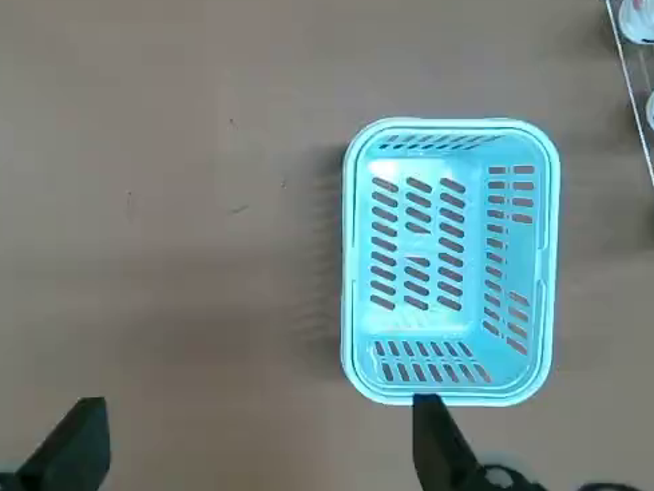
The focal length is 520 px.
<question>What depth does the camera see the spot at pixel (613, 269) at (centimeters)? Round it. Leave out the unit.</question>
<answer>66</answer>
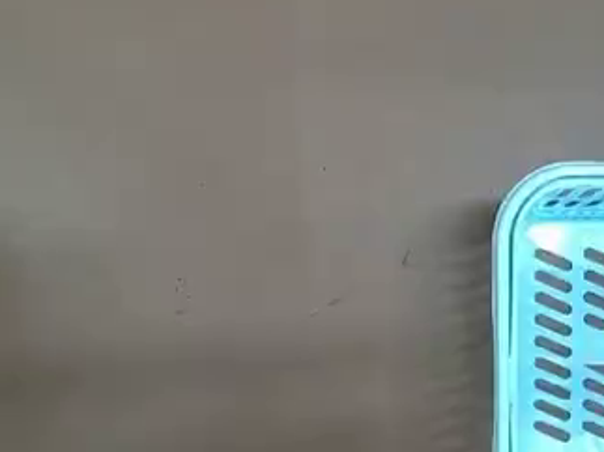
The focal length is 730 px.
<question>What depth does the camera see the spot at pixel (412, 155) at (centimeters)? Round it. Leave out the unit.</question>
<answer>60</answer>
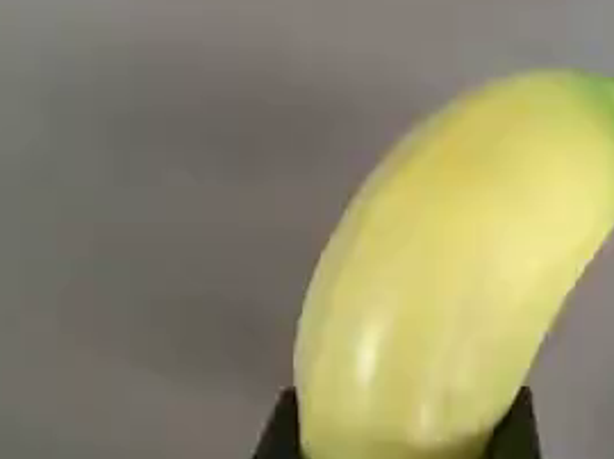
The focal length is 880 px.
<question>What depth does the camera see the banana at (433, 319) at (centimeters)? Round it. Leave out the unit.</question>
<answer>13</answer>
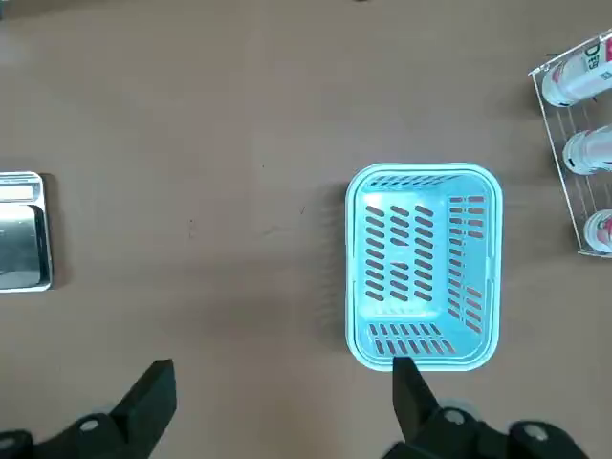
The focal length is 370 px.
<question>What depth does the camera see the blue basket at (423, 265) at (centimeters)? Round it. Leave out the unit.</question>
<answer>63</answer>
